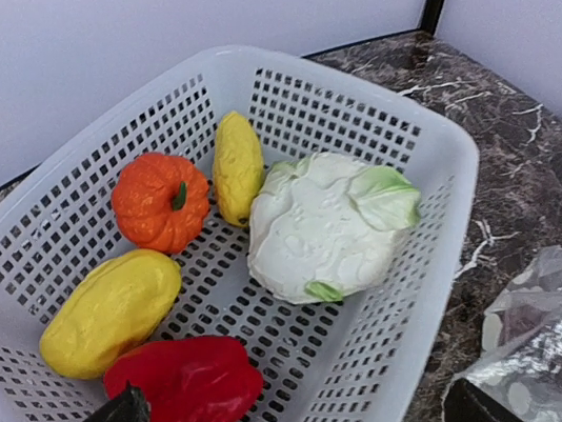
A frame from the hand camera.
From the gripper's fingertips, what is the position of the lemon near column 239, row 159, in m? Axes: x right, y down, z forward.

(-0.044, -0.101, 0.205)

